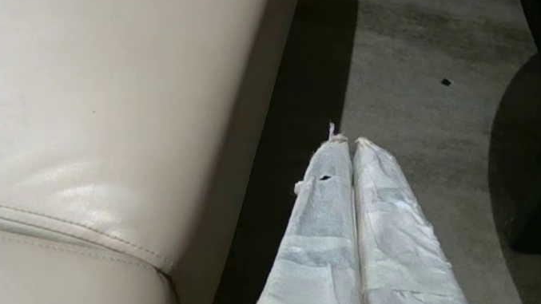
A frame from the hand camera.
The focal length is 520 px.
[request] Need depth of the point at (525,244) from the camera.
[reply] Estimated at 77.9cm.
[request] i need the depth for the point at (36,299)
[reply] Estimated at 29.4cm.
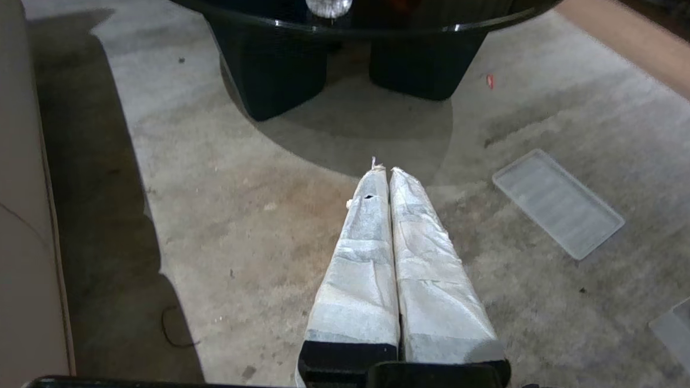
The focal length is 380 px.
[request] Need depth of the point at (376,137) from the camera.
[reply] Estimated at 100.8cm.
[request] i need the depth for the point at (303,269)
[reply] Estimated at 78.1cm.
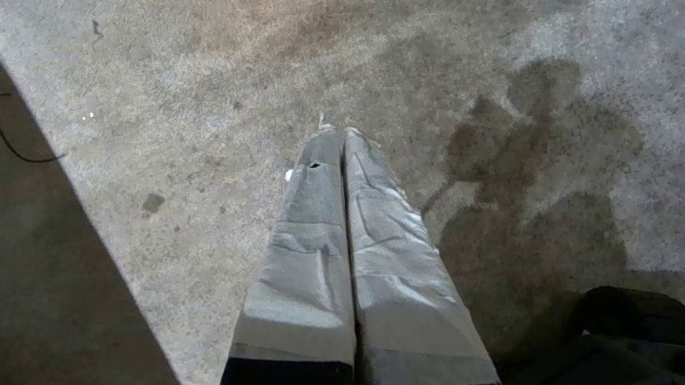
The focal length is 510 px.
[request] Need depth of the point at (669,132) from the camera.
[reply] Estimated at 57.4cm.
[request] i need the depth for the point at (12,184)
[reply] Estimated at 51.7cm.
